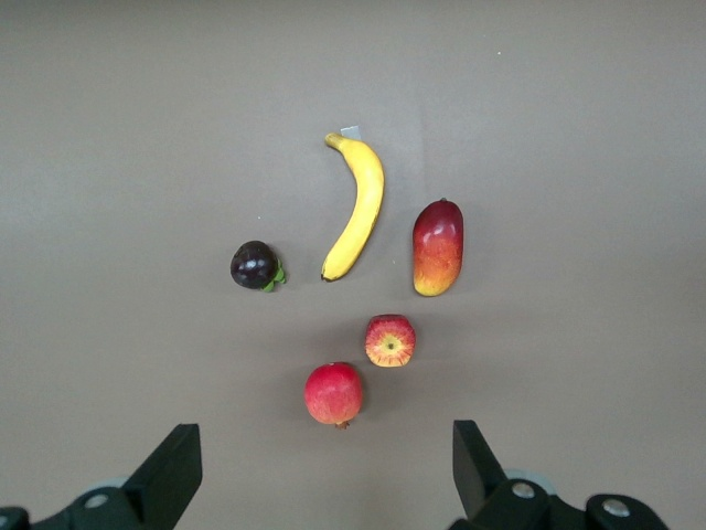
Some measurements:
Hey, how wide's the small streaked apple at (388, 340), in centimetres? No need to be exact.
Close to 6 centimetres.

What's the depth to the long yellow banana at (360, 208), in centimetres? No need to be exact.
The camera is 54 centimetres from the long yellow banana at (360, 208).

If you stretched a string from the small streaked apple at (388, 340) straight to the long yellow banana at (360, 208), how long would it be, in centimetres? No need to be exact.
About 17 centimetres.

